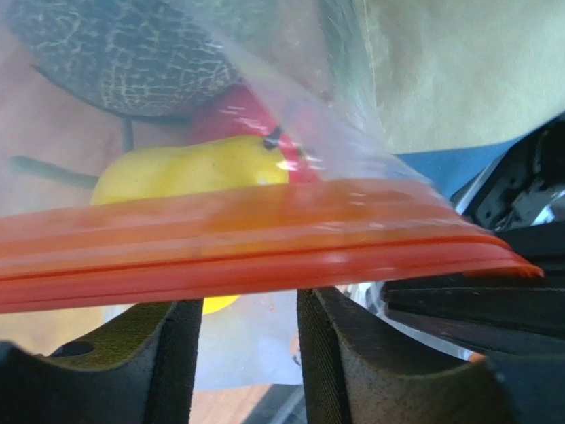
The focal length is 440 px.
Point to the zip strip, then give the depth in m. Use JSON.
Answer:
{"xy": [169, 255], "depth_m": 0.088}

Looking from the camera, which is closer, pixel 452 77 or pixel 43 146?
pixel 43 146

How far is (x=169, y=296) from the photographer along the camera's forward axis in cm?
8.9

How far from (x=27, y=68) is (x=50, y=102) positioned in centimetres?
2.0

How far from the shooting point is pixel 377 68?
11.44 inches

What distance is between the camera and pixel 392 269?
86 mm

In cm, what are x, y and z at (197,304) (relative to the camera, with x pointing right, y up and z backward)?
(-2.4, -2.6, -12.4)

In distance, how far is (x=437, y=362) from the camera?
7.4cm

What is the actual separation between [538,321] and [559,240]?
1.5cm

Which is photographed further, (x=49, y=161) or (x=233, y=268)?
(x=49, y=161)

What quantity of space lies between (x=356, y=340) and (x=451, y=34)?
0.748 ft

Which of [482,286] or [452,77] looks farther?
[452,77]

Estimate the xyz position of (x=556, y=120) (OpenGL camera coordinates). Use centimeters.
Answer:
(24.1, 8.1, -40.4)

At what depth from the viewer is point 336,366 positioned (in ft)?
0.275

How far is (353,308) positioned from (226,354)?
0.226 meters

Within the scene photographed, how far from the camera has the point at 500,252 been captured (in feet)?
0.271

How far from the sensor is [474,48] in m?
0.257

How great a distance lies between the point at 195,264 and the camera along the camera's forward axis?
0.087m
